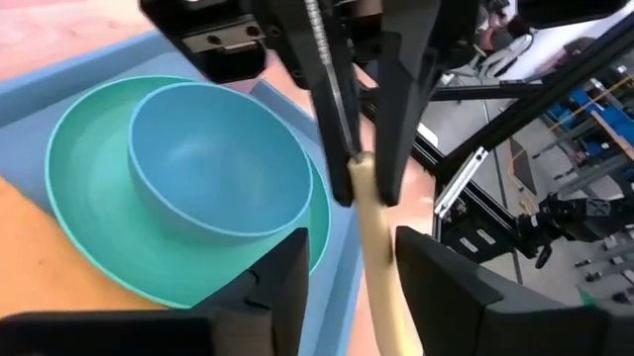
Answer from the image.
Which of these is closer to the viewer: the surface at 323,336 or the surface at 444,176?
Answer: surface at 323,336
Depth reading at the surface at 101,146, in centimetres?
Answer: 27.3
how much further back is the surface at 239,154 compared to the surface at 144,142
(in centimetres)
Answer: 7.7
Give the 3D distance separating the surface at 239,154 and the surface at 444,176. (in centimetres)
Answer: 48.2
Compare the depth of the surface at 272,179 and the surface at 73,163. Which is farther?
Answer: surface at 272,179
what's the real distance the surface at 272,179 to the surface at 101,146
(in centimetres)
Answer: 15.1
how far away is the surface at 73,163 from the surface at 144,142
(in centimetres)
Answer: 5.5
